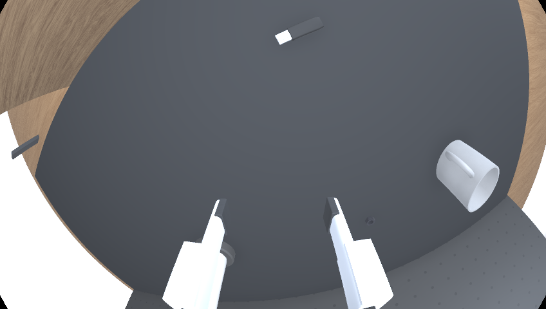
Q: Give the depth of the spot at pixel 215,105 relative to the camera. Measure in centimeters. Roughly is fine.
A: 23 centimeters
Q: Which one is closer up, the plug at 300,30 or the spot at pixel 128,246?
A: The plug at 300,30
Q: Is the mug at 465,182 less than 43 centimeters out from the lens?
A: Yes
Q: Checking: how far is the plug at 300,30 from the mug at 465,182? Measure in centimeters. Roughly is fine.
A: 31 centimeters
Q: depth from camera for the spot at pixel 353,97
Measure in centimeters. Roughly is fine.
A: 22 centimeters
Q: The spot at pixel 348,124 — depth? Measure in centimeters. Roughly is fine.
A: 23 centimeters
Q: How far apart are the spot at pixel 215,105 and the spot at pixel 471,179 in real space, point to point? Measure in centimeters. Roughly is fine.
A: 38 centimeters
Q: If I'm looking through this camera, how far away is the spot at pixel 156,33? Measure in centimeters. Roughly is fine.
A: 18 centimeters
